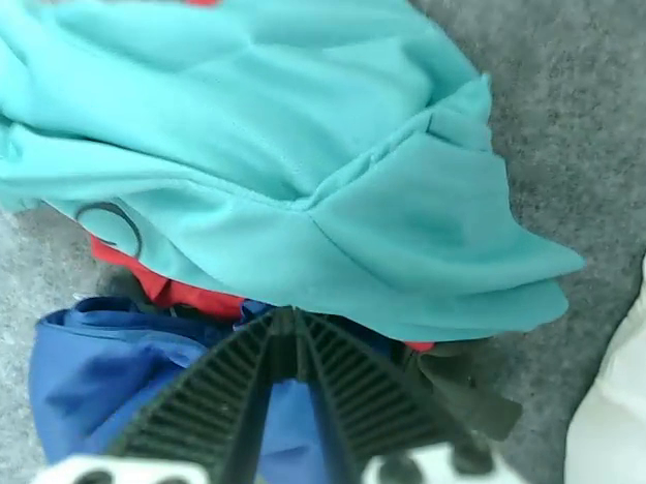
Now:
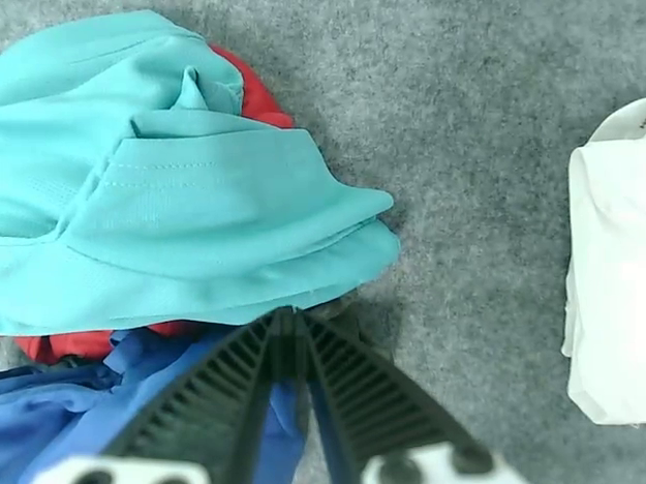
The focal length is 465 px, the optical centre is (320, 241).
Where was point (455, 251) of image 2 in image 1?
[589, 324]
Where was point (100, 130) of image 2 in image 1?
[359, 106]
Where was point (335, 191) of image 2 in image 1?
[518, 234]
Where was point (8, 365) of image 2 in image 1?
[96, 287]
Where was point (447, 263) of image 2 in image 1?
[576, 332]
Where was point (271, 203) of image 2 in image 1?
[478, 231]
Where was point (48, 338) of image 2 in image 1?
[171, 283]
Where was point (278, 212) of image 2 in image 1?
[480, 242]
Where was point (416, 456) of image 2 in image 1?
on the gripper
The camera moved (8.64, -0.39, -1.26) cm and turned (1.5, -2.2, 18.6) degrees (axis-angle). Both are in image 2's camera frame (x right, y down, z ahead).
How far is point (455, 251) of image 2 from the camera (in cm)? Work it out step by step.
Match in image 1: (589, 324)
Lens distortion: small
Corrected for the turn = (589, 324) rotated by (-1.5, 2.2, -18.6) degrees = (629, 243)
Shift in x = 629 - 455 = 174 px
Pixels from centre = 629 - 320 = 309 px
Depth = (focal length · move right - pixels from centre · move ahead) / shift = (465 · 8.64 - 309 · (-1.26)) / 174 = (4017.6 - (-389.34)) / 174 = 4406.94 / 174 = 25.3 cm
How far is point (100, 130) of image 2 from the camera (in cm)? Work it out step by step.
Match in image 1: (359, 106)
Lens distortion: small
Corrected for the turn = (359, 106) rotated by (-1.5, 2.2, -18.6) degrees = (333, 110)
Shift in x = 333 - 100 = 233 px
Pixels from centre = 333 - 320 = 13 px
Depth = (focal length · move right - pixels from centre · move ahead) / shift = (465 · 8.64 - 13 · (-1.26)) / 233 = (4017.6 - (-16.38)) / 233 = 4033.98 / 233 = 17.3 cm
